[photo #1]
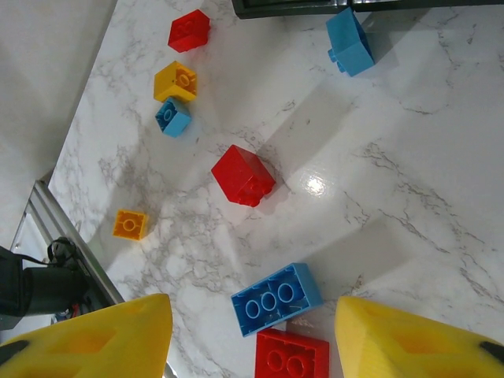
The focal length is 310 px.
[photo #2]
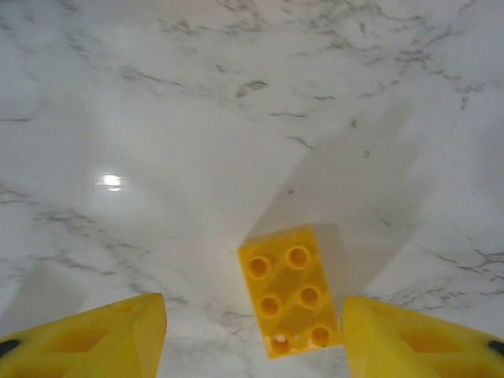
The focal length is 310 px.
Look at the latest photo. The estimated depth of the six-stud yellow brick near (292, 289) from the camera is 123 mm.
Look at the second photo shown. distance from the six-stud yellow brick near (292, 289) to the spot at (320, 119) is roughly 74 mm
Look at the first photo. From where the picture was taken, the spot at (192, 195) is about 328 mm away.
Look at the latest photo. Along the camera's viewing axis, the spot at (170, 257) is 150 mm out.
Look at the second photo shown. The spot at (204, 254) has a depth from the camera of 148 mm.
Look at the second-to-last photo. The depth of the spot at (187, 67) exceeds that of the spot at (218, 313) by 99 mm.
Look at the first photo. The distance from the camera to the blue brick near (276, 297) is 218 mm.
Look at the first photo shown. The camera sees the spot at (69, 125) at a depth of 634 mm.
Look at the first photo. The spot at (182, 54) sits 388 mm from the camera.
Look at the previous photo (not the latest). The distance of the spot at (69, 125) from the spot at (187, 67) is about 393 mm.
